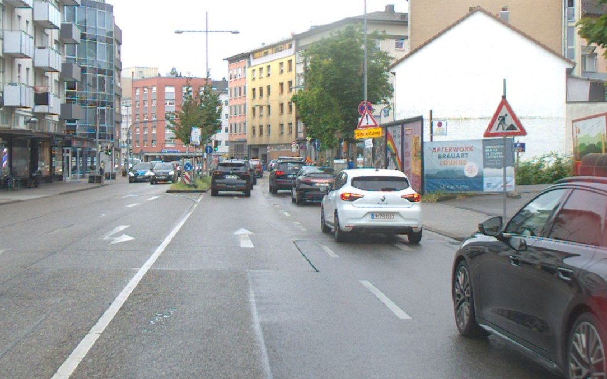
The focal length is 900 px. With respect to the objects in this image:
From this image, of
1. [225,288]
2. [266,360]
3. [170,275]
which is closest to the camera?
[266,360]

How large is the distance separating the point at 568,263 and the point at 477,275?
2077 millimetres

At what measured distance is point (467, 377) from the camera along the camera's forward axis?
6.86 meters

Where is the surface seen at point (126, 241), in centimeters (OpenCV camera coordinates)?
(-343, 96, 1741)

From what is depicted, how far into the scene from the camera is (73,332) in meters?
8.02

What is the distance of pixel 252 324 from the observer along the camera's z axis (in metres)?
8.75

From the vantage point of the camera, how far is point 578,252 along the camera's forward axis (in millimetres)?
6028

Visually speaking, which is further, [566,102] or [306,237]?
[566,102]

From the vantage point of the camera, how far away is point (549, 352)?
20.9 ft

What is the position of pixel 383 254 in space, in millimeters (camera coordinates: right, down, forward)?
(1541, 1191, 17655)

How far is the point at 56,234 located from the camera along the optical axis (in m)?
18.9

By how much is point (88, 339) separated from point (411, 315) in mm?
3431

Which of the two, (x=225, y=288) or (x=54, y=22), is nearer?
(x=225, y=288)

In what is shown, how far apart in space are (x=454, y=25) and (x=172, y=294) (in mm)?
48347

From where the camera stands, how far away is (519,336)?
7114 millimetres

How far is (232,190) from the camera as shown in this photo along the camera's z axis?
40.7 m

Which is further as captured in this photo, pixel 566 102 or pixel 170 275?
pixel 566 102

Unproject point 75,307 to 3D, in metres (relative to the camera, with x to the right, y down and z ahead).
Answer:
(-2.37, 1.17, 9.34)

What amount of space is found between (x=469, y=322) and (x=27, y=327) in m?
4.04

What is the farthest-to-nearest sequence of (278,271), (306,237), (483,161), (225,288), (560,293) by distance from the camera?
(483,161) → (306,237) → (278,271) → (225,288) → (560,293)

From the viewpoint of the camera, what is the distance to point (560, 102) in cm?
5474

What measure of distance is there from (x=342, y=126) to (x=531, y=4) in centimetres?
2849

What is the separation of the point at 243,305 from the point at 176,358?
2.80m
